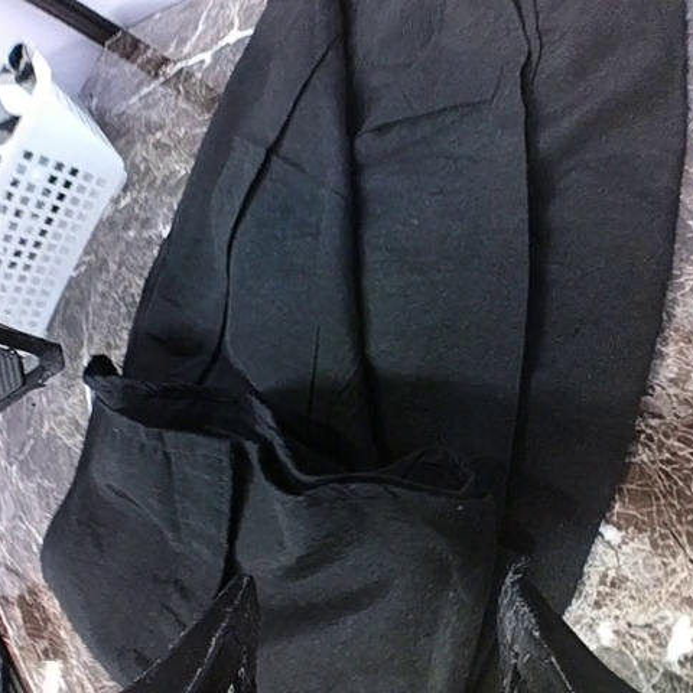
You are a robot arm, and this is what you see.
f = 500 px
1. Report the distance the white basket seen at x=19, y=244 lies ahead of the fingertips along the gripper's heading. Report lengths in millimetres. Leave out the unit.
232
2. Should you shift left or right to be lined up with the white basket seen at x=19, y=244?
left
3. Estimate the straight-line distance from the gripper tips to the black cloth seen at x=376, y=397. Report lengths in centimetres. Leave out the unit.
8.7
